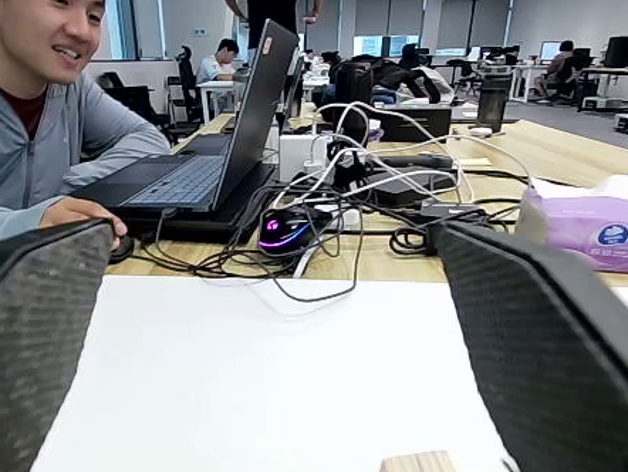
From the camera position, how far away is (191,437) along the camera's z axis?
0.269 metres

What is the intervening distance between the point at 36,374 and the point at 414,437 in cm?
25.7

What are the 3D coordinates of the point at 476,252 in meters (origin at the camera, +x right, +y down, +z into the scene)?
(0.030, 0.003, 0.083)

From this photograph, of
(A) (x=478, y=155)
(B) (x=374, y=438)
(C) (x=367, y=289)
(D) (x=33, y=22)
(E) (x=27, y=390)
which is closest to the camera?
(E) (x=27, y=390)

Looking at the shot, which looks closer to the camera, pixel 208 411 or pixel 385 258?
pixel 208 411

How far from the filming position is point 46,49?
62.1 cm

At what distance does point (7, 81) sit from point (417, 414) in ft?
2.502

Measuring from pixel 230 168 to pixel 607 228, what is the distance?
444 millimetres

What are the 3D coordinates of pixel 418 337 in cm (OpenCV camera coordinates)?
(8.7, 8.5, 37.5)

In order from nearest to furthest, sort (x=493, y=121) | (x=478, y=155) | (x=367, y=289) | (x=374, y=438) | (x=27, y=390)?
(x=27, y=390), (x=374, y=438), (x=367, y=289), (x=478, y=155), (x=493, y=121)

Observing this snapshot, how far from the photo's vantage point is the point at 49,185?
76.8 centimetres

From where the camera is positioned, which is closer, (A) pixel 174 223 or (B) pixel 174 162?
(A) pixel 174 223

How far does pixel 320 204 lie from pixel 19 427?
0.516m

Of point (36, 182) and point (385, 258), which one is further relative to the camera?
point (36, 182)

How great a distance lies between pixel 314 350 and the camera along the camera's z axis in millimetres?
354

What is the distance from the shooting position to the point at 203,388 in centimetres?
30.8

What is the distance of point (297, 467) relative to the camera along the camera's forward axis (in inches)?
9.97

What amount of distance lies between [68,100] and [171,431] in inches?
28.77

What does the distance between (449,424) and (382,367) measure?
0.063 metres

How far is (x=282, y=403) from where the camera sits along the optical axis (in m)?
0.299

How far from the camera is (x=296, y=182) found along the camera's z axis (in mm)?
626

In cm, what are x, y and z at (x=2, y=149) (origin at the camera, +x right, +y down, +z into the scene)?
(-52.1, -14.3, 67.6)

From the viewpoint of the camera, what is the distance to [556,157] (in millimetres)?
1065
